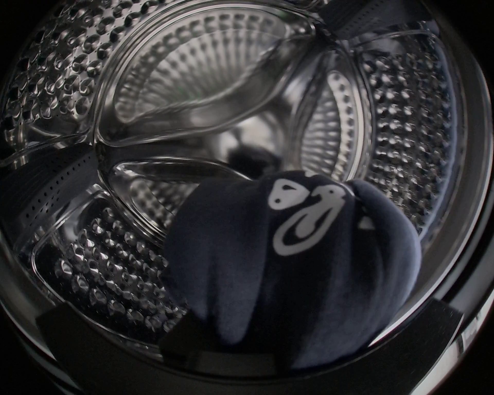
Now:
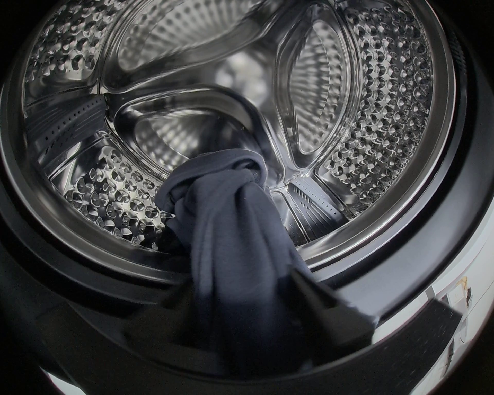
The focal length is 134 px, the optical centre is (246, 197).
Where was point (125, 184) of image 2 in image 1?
[117, 249]
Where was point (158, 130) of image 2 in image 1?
[155, 191]
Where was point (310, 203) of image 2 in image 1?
hidden
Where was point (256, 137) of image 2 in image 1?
hidden
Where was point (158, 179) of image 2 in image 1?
[153, 241]
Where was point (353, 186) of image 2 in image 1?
hidden
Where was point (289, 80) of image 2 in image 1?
[300, 148]
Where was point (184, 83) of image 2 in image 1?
[183, 147]
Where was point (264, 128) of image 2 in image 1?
hidden
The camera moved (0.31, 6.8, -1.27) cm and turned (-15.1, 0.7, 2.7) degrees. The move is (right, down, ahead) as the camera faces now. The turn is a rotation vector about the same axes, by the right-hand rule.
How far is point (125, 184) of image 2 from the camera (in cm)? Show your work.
Same point in image 1: (117, 249)
Lens distortion: too large to triangulate
Depth: about 16.6 cm
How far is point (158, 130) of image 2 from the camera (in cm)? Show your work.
Same point in image 1: (155, 191)
Lens distortion: too large to triangulate
Depth: about 19.9 cm
